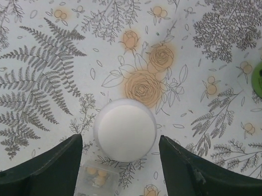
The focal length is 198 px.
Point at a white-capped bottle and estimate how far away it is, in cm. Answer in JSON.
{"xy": [125, 130], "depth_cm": 13.0}
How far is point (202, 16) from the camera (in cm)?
21.8
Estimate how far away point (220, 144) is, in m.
0.220
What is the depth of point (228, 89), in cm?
22.0
